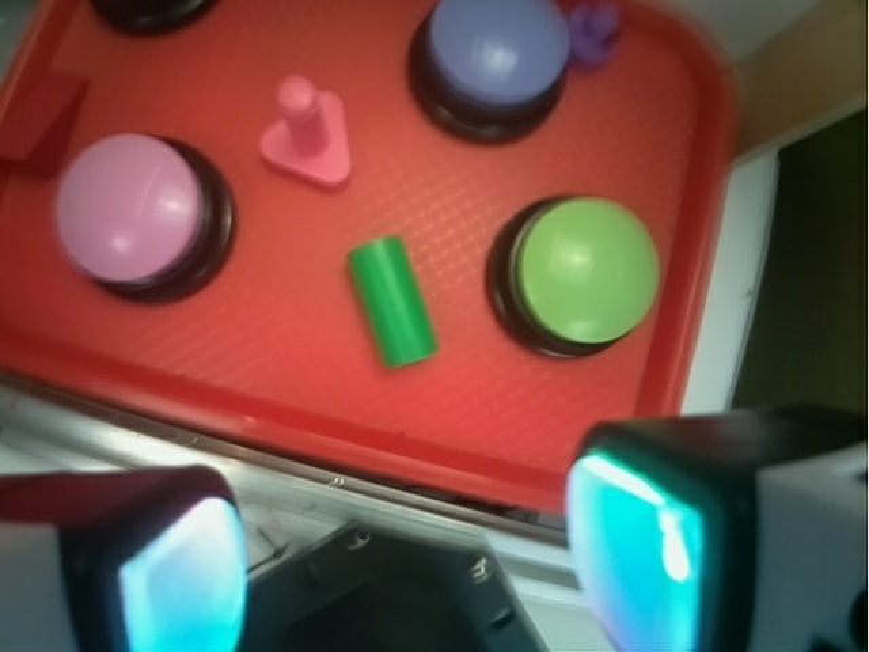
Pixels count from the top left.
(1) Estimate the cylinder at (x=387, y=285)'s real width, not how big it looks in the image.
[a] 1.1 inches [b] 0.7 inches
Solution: [a] 1.1 inches
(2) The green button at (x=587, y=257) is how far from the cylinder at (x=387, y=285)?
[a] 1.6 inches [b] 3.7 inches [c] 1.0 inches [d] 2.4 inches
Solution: [b] 3.7 inches
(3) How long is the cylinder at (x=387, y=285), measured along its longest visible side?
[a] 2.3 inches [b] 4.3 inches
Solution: [a] 2.3 inches
